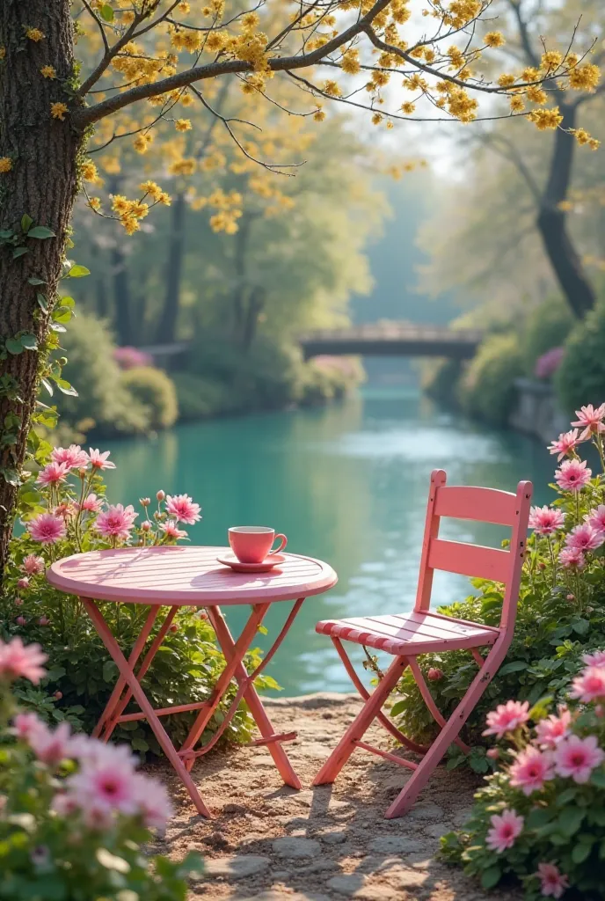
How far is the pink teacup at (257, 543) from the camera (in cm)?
343.4
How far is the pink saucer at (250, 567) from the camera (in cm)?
343.2
